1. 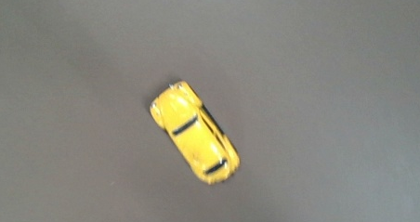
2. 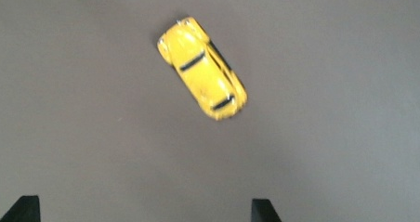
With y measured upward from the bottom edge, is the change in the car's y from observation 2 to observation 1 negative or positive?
Negative.
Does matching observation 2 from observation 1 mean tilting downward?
Yes.
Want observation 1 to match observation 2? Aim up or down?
Down.
